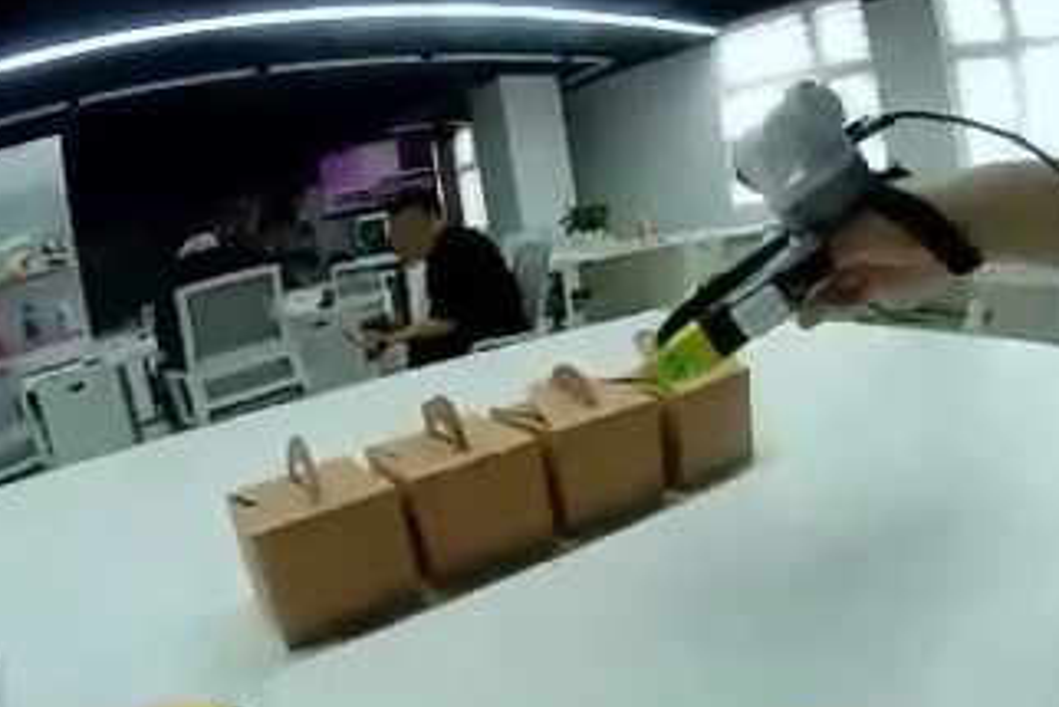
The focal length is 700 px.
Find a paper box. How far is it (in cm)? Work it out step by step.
Location: (603, 452)
Opposite edges: (556, 372), (633, 510)
Size in the image = sqrt((633 - 556)**2 + (510 - 372)**2) = 158 px
Physical size ~ 12.1 cm
Depth = focal length * physical size / size in the image = 700 * 12.1 / 158 = 53.6 cm
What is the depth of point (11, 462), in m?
2.590
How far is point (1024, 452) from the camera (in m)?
0.476
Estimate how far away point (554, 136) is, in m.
6.349
